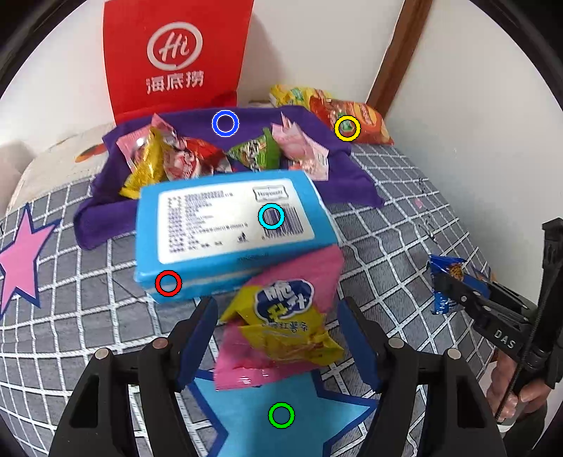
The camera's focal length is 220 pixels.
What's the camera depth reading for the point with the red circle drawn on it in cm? 13.4 cm.
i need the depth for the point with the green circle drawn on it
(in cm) 13.1 cm.
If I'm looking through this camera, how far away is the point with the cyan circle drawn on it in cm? 16.3 cm.
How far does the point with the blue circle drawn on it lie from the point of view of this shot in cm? 31.2 cm.
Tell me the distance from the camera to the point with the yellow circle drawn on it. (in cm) 35.4 cm.
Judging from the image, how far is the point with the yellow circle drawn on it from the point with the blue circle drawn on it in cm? 22.2 cm.
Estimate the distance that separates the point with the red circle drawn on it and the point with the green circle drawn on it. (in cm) 13.3 cm.
